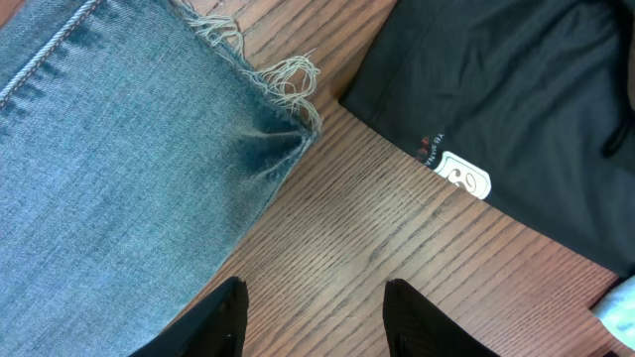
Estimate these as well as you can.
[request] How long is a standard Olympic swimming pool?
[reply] 50 metres
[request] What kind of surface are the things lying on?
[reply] They are lying on a brown surface with a wood grain pattern.
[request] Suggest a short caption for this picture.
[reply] Frayed denim and dark fabric below a gripper
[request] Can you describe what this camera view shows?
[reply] A piece of blue denim with a frayed edge lies on the left, and a dark fabric item with a small white label lies on the upper right. Between them is bare wood-grain surface. Two black gripper fingers reach in from the bottom edge.
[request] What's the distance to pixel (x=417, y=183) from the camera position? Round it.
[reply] 18 centimeters.
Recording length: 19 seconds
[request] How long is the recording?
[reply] The recording is 19 seconds long.
